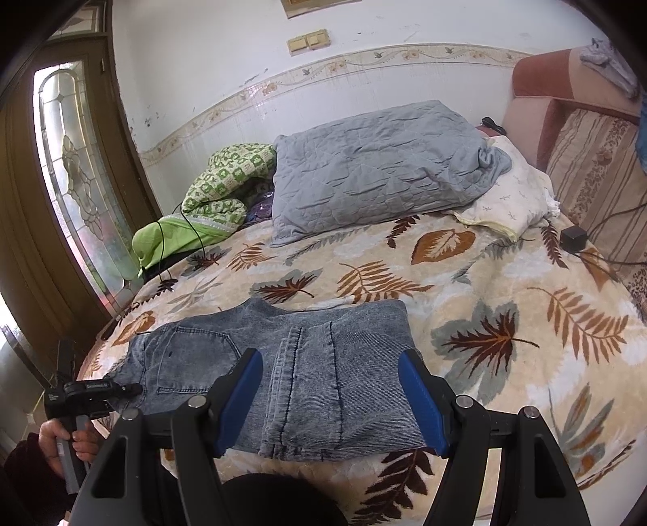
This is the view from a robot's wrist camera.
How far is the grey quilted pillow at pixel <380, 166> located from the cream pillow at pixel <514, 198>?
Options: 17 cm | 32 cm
32 cm
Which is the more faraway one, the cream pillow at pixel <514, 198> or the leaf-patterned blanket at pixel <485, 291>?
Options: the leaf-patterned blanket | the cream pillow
the cream pillow
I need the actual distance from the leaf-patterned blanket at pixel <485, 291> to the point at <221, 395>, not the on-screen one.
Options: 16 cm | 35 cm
35 cm
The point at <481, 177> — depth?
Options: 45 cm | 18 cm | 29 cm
45 cm
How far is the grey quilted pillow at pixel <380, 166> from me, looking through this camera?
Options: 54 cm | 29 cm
54 cm
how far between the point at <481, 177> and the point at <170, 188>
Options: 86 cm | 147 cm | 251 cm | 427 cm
147 cm
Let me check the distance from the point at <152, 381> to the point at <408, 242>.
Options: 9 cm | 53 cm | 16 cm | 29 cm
53 cm
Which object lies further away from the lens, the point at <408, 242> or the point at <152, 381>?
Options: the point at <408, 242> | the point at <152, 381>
the point at <408, 242>
